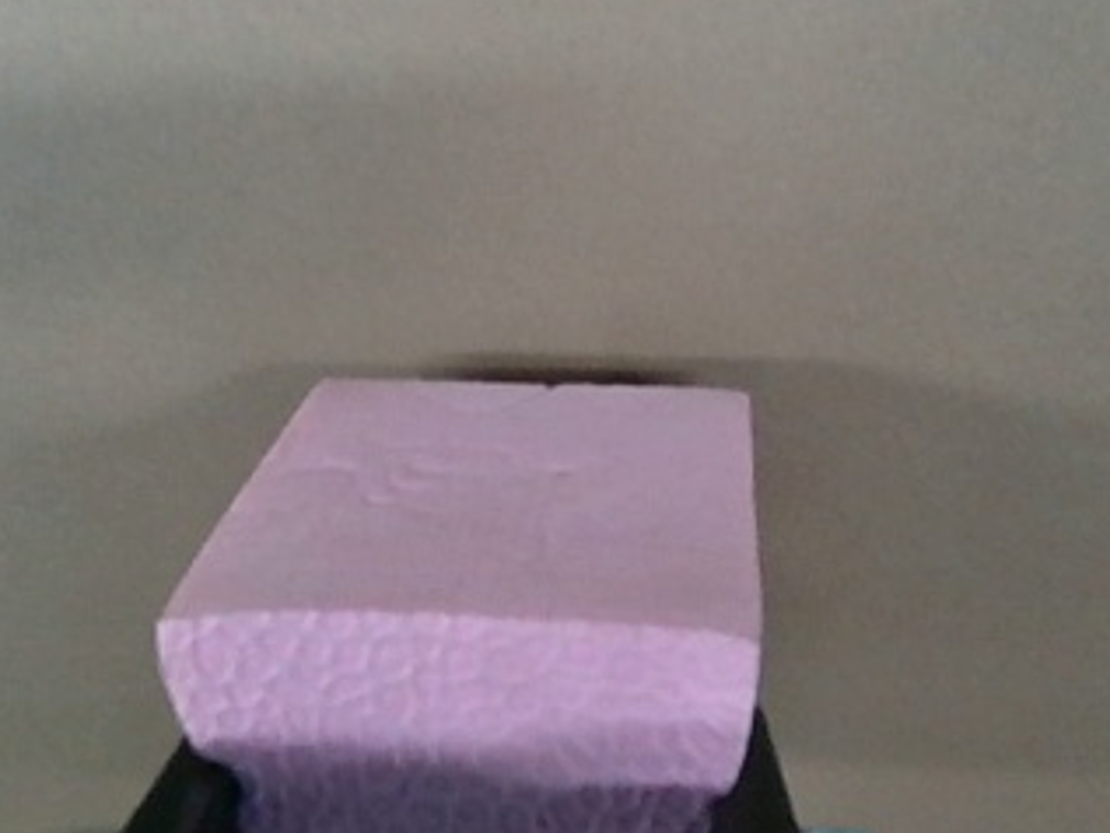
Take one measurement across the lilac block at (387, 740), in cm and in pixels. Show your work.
True size ≈ 5.6 cm
Opposite edges: (190, 734), (739, 753)
Size in pixels = √((739 − 190)² + (753 − 734)²) = 549 px
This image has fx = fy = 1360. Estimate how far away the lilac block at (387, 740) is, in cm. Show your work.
Distance = focal length × true size ÷ size in pixels = 1360 × 5.6 ÷ 549 = 13.9 cm
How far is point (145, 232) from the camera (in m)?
0.207
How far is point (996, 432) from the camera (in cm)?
20.2
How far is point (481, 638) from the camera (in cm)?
13.2
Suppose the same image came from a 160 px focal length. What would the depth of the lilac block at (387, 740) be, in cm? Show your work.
Distance = focal length × true size ÷ size in pixels = 160 × 5.6 ÷ 549 = 1.6 cm
